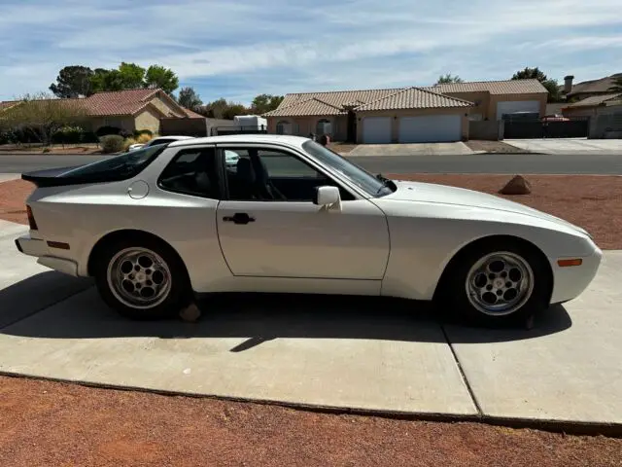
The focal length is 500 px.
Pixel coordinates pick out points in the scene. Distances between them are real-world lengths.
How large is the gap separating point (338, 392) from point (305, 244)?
1.22 meters

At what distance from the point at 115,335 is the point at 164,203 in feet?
3.72

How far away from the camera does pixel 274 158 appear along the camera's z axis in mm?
4336

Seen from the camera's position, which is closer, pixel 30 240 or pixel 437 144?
pixel 30 240

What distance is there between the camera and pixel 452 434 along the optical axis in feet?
8.89

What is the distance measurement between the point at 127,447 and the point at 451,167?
20050 mm

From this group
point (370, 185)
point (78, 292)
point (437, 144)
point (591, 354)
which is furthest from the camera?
point (437, 144)

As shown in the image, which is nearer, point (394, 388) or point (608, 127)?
point (394, 388)

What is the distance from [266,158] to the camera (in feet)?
14.3

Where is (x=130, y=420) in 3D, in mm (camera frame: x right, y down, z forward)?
(-1048, 1087, 2885)

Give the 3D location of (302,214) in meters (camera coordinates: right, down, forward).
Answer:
(-0.06, -0.15, 3.86)

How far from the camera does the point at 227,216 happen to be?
395 cm

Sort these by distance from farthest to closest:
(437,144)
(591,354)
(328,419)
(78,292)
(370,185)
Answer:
(437,144), (78,292), (370,185), (591,354), (328,419)

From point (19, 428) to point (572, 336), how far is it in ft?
12.5

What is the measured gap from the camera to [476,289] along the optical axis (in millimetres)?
3918

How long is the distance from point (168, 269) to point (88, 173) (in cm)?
115

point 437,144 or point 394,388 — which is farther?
point 437,144

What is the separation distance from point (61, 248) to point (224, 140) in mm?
1673

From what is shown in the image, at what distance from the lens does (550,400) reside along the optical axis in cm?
295

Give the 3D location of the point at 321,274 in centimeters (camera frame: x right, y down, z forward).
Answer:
(8, 33, 396)

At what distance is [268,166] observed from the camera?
4.44 metres

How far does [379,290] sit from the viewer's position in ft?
12.9

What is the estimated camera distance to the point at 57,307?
15.2 feet
